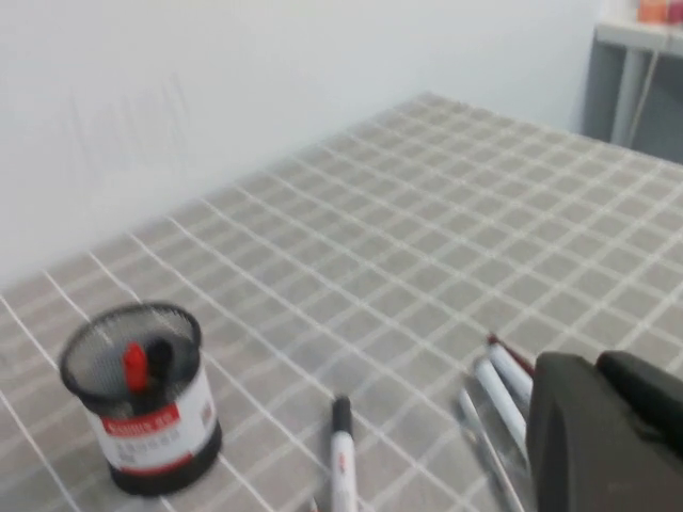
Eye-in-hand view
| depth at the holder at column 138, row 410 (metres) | 0.395 |
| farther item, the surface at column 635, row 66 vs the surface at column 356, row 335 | surface at column 635, row 66 |
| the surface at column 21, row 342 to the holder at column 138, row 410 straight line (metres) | 0.220 |
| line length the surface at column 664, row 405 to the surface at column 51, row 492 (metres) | 0.441 |
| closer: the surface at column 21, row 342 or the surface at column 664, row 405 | surface at column 664, row 405 |
